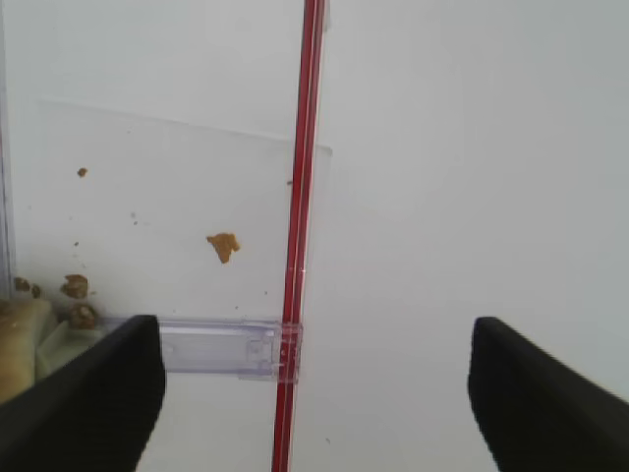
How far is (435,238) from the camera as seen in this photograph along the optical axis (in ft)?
0.949

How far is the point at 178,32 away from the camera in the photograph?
0.822 ft

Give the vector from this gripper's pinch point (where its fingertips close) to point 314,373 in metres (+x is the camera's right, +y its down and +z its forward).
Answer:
(-0.001, 0.063, 0.183)

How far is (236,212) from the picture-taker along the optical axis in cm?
27.5

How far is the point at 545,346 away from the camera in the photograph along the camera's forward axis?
0.312 metres

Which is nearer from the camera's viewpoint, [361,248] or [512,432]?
[512,432]

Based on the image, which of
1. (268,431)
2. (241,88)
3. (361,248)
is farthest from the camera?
(268,431)

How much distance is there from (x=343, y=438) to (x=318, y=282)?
0.356ft

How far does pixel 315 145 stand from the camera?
0.886 feet

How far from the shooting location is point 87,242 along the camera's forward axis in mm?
272

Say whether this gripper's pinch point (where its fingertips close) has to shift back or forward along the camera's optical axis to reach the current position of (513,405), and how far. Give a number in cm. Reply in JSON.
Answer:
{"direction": "back", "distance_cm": 2.3}

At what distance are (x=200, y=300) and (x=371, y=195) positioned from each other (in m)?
0.119

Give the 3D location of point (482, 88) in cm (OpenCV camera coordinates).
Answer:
(9.2, -7.4, 27.1)

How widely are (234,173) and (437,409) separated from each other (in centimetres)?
20.1

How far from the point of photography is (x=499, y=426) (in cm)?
10.2

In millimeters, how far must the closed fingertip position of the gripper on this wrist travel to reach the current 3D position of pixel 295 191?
164

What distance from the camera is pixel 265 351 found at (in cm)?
29.6

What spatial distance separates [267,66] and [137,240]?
0.400 feet

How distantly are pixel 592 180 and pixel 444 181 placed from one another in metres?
0.090

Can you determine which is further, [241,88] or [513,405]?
[241,88]

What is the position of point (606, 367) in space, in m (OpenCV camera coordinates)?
(0.191, 0.096, 0.319)

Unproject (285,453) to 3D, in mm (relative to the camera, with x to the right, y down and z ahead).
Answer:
(-21, 151, 313)

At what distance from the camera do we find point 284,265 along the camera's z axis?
285mm

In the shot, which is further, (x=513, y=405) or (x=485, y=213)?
(x=485, y=213)

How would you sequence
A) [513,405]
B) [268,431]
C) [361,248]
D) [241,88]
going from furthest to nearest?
[268,431], [361,248], [241,88], [513,405]

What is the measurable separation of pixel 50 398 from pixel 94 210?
0.207 metres

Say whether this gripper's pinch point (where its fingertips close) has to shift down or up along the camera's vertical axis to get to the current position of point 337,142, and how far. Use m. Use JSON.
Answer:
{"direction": "up", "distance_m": 0.078}
